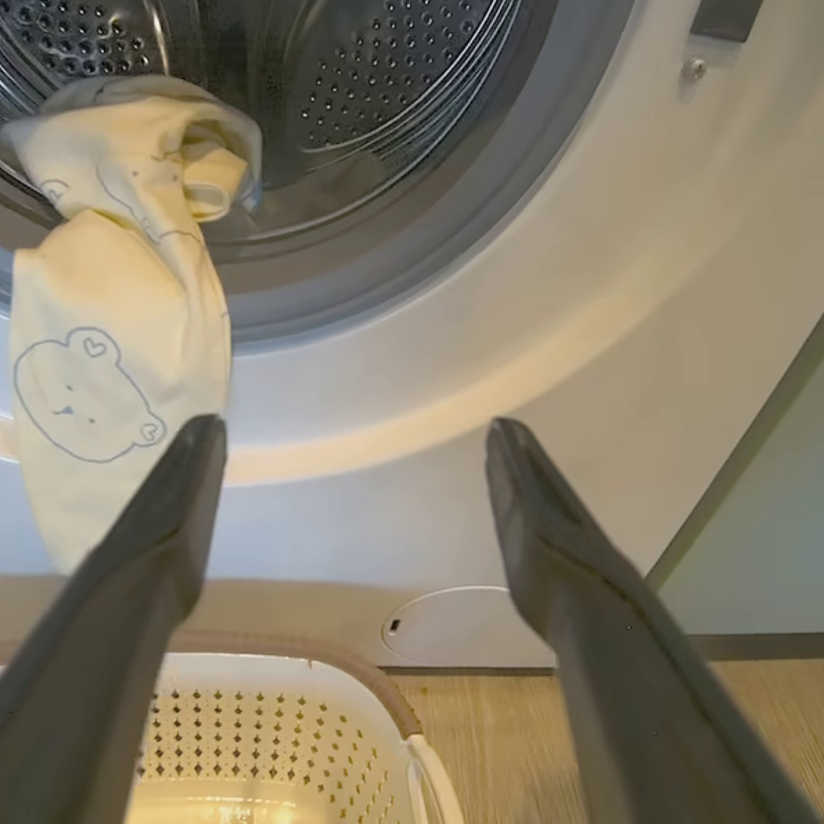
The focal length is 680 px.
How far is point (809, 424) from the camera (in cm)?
35.3
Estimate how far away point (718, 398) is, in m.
0.34
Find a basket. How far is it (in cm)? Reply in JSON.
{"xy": [272, 742], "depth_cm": 41.7}
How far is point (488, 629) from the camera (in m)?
0.47
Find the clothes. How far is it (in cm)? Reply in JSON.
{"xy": [119, 327], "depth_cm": 29.7}
